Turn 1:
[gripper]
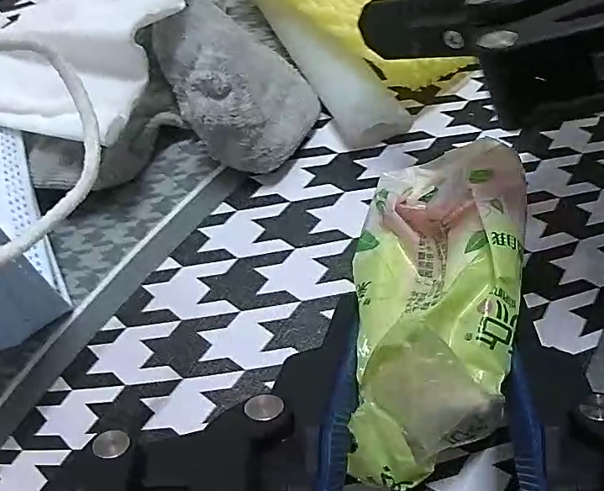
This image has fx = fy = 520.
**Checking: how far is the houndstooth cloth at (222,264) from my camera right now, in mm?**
around 148 mm

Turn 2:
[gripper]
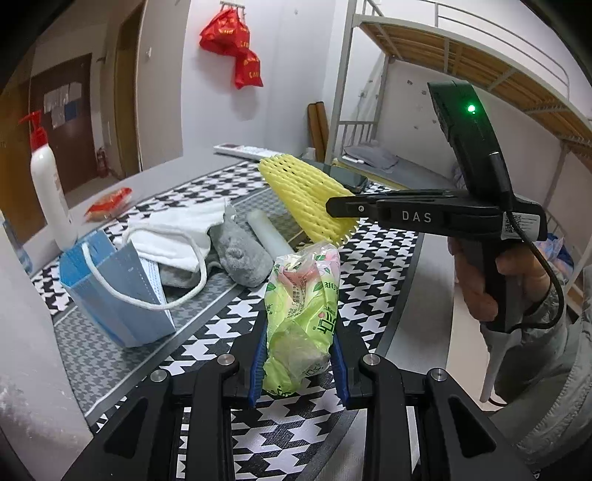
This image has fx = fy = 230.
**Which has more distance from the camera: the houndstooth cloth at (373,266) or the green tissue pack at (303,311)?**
the houndstooth cloth

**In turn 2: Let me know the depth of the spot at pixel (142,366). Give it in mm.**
around 120 mm

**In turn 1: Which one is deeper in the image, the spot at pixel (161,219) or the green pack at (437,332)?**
the spot at pixel (161,219)

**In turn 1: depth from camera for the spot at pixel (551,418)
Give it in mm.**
around 74 mm

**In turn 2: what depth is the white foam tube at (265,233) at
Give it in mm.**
around 233 mm

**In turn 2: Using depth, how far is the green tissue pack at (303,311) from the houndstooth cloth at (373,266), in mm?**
around 149 mm

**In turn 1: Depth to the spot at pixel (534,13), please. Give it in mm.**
around 93 mm

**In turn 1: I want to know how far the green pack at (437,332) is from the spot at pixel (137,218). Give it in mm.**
around 104 mm

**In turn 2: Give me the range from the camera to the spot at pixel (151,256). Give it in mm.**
around 168 mm

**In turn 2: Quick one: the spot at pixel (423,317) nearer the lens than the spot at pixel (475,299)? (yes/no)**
no

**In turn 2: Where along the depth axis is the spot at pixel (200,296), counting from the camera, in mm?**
around 176 mm

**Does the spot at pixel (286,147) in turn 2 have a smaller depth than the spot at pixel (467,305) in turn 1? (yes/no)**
no

